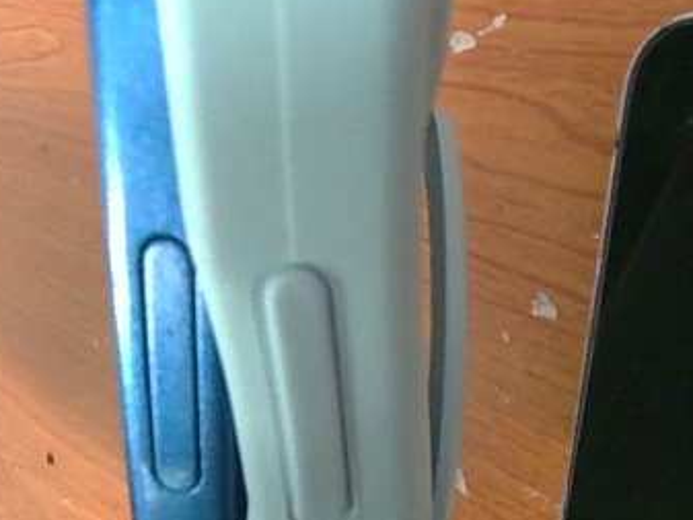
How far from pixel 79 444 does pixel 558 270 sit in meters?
0.250

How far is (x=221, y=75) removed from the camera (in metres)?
0.038

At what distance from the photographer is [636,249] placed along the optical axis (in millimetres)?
134

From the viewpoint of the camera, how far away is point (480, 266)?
0.563 feet

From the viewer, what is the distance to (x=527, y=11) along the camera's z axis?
0.162 m

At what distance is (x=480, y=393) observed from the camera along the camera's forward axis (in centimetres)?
17.2

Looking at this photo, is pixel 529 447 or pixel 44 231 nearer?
pixel 529 447

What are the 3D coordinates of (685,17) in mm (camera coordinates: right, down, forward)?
(54, -38, 127)

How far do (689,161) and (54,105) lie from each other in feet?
0.919

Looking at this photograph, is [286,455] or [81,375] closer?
[286,455]

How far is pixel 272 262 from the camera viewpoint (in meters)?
0.041

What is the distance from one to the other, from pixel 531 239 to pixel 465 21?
0.049m

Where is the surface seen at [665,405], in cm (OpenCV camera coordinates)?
(5.4, 2.5, 13.1)

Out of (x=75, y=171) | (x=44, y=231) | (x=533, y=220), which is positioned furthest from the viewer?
(x=44, y=231)

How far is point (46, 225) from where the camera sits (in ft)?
1.163

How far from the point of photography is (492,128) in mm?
169

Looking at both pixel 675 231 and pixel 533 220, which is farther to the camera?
pixel 533 220

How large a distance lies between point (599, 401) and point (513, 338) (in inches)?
1.11

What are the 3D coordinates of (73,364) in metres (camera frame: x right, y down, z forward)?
(-0.114, 0.044, 0.341)

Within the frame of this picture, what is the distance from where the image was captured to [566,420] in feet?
0.510

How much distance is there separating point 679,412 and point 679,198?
35mm

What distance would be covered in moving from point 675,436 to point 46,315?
0.970 feet

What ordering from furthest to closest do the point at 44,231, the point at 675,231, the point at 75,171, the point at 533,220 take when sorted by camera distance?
1. the point at 44,231
2. the point at 75,171
3. the point at 533,220
4. the point at 675,231
